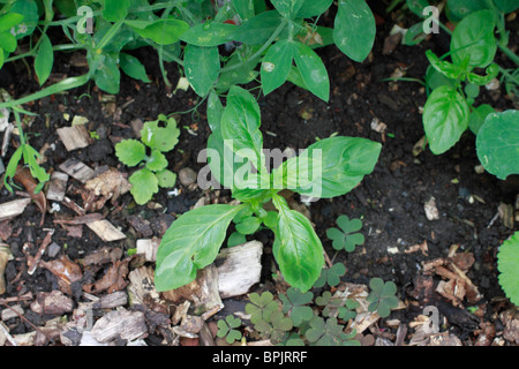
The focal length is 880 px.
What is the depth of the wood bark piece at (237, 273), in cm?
51.1
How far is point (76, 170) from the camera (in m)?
0.53
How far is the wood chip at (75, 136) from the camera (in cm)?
52.8
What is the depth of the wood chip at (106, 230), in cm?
51.8
